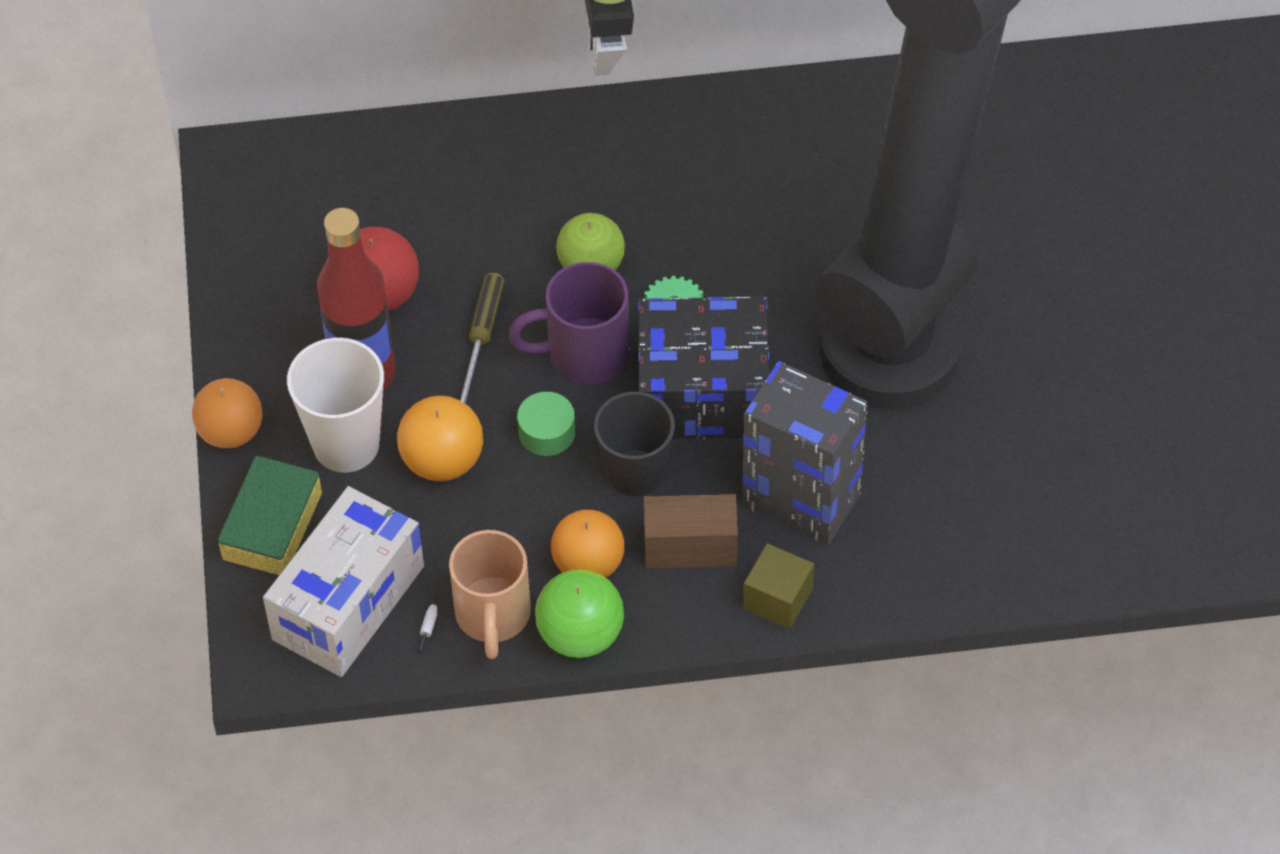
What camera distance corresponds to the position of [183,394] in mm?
4173

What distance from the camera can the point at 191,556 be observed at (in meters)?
4.046

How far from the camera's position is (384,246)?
3.162 m

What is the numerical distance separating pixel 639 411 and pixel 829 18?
52.2 centimetres

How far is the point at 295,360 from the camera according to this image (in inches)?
120.06

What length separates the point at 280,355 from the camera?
3.186 meters

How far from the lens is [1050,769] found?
3.875 meters

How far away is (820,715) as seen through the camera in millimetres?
3917

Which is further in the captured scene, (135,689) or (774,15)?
(135,689)

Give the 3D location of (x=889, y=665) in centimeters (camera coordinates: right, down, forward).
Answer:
(28.9, 27.6, 395.2)

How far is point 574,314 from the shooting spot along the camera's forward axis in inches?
125.55

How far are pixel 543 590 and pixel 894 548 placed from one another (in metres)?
0.325

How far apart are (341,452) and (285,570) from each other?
15.4cm

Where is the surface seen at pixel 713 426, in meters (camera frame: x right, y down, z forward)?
(0.067, 0.000, 3.111)

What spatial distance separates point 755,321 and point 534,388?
22.0 centimetres

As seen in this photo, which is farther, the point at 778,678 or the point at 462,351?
the point at 778,678

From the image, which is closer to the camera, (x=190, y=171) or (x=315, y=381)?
(x=315, y=381)
